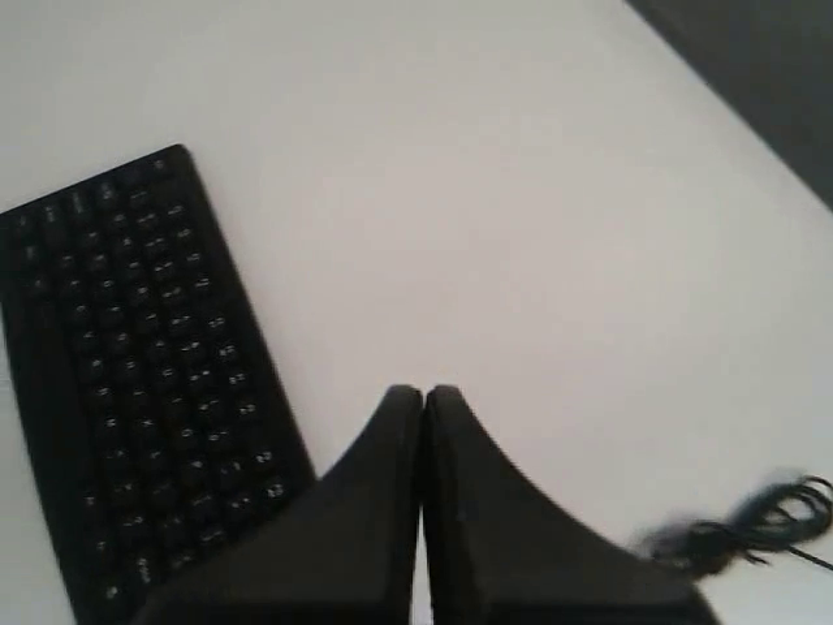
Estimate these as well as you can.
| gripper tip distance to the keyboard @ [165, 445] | 28 centimetres |
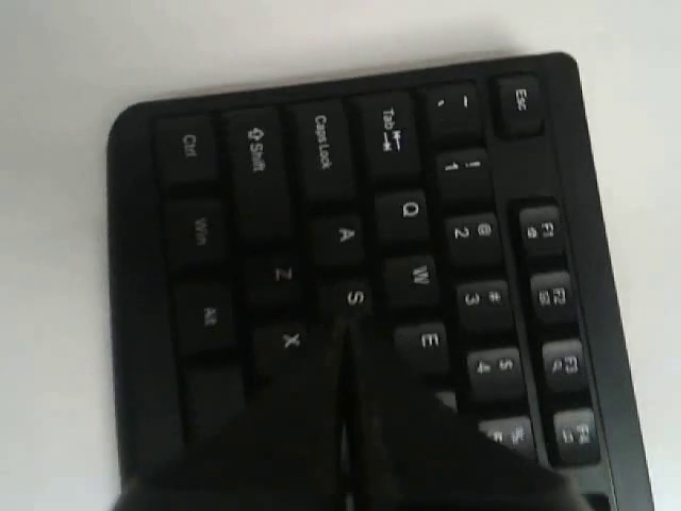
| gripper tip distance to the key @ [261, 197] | 6 centimetres |
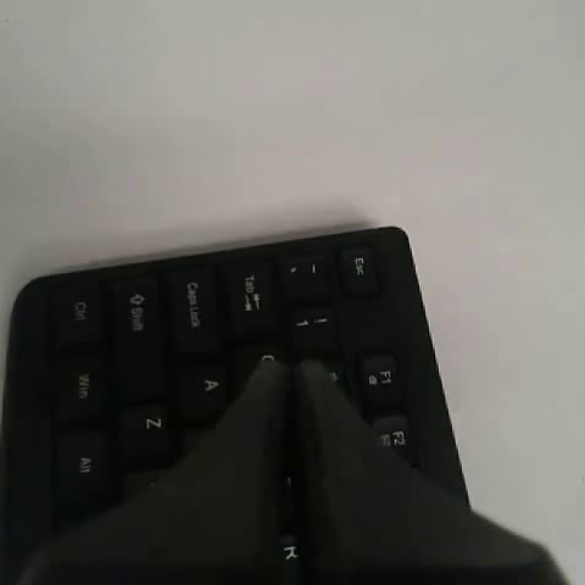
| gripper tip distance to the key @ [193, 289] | 9 centimetres |
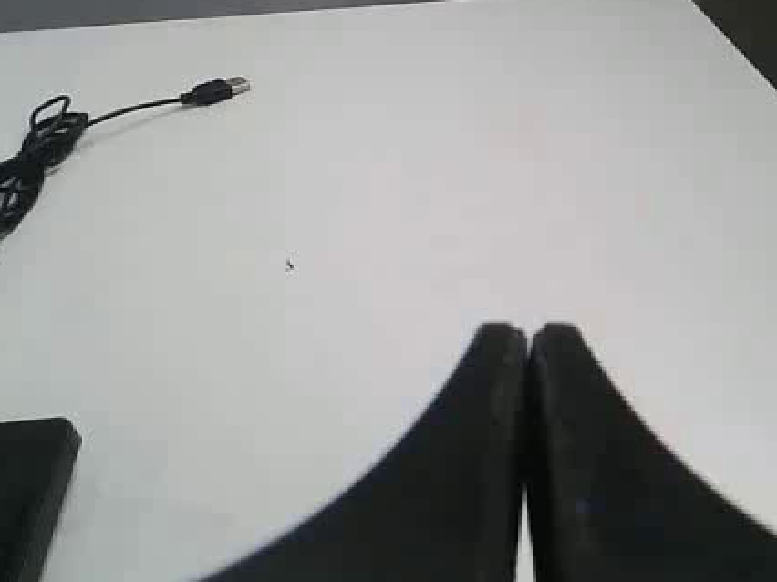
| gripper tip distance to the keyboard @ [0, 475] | 26 centimetres |
